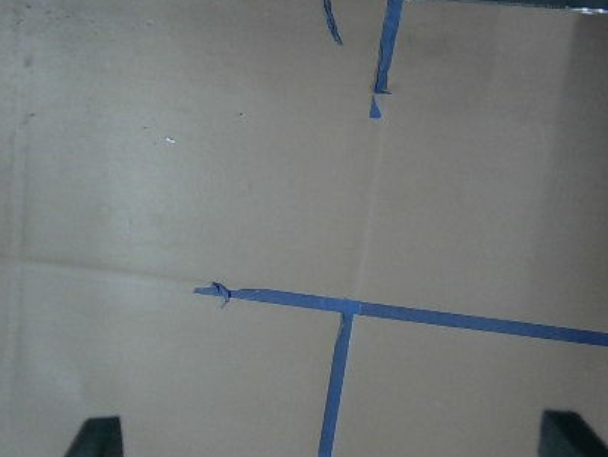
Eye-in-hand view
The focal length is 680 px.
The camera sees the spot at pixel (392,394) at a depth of 52.2 cm.
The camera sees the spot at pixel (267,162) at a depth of 47.8 cm.
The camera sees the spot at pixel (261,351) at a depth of 51.6 cm.
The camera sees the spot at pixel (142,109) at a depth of 47.0 cm.
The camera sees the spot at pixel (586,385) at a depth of 51.7 cm.
